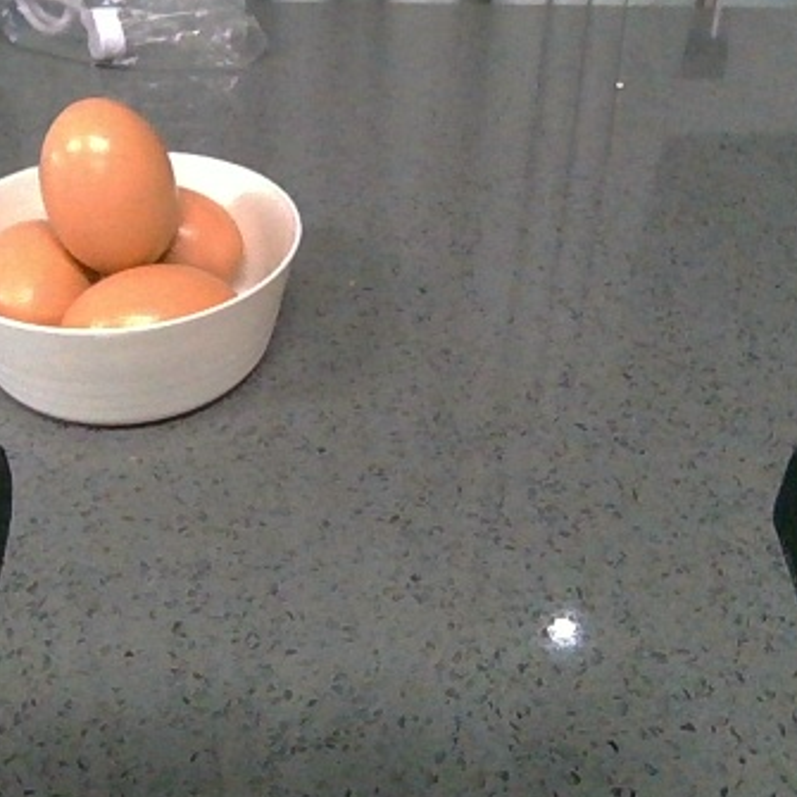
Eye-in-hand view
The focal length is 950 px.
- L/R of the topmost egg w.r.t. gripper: Left.
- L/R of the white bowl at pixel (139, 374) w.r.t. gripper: Left.
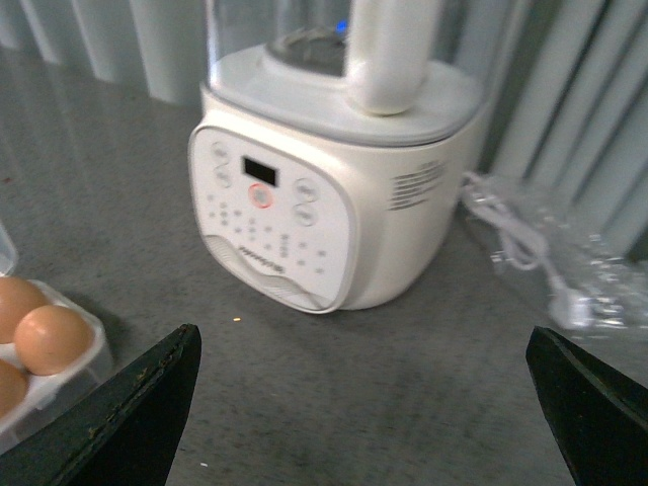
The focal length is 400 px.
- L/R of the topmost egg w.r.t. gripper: Left.
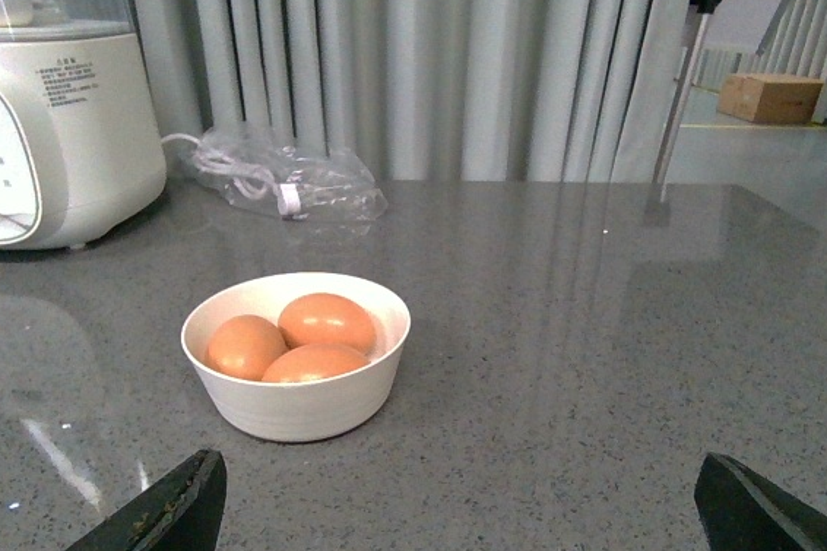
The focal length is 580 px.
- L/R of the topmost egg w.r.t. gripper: Left.
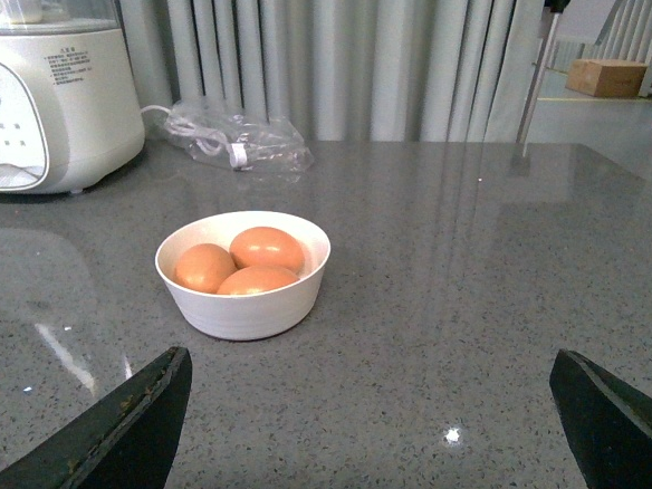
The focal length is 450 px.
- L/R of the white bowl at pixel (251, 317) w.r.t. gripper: Left.
